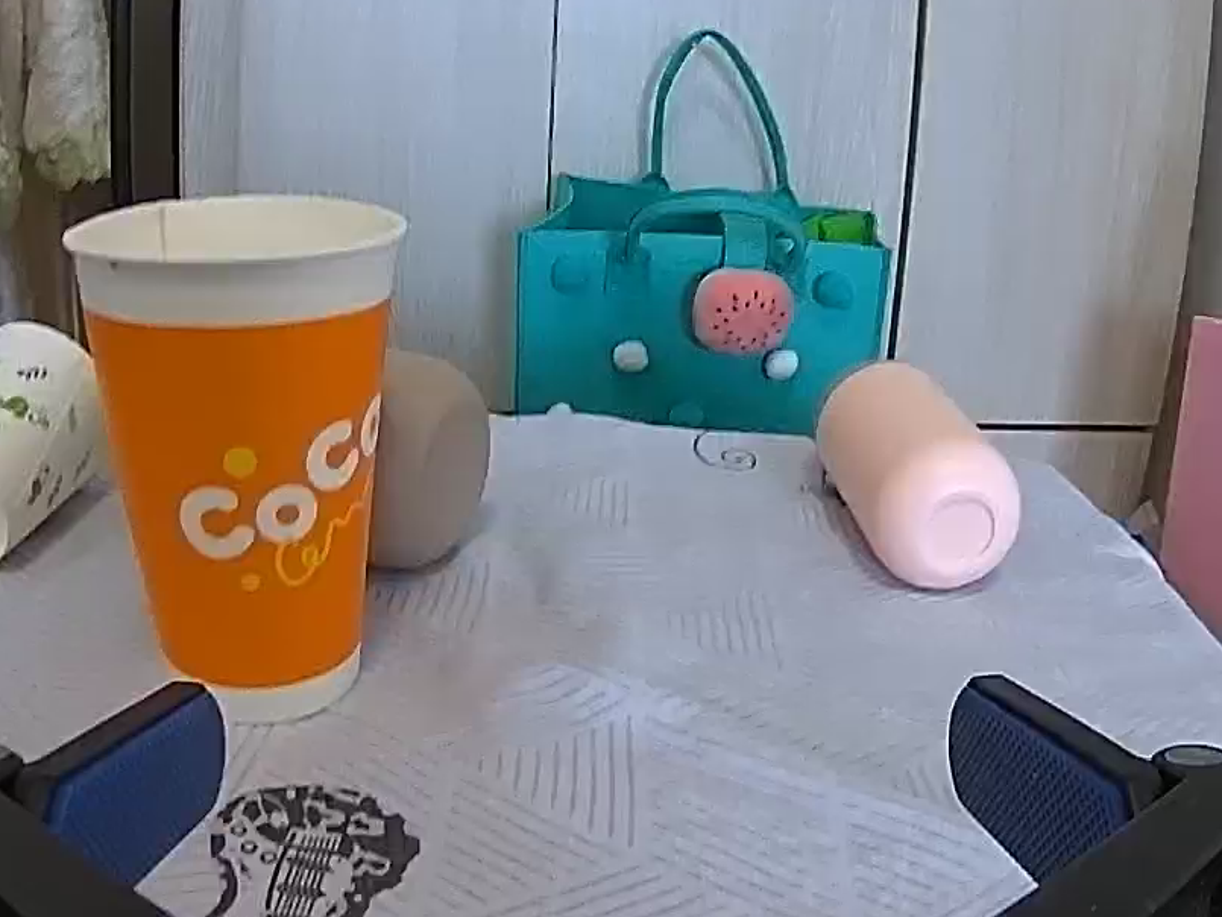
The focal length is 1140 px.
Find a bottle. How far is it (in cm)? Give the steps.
Position in the image: (920, 494)
Edges: (856, 531), (974, 423)
Apparent span = √((974 - 856)² + (531 - 423)²) = 160 px
Physical span ≈ 5.9 cm
Distance from the camera = focal length × physical span / apparent span = 1140 × 5.9 / 160 = 42.0 cm
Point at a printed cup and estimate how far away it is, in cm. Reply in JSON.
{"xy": [2, 463], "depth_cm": 35.1}
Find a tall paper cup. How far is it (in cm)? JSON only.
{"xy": [245, 456], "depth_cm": 26.4}
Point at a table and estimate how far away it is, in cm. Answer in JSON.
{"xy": [723, 683], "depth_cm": 33.3}
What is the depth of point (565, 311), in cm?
87.3
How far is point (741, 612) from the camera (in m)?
0.376
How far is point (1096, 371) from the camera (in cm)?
112.8
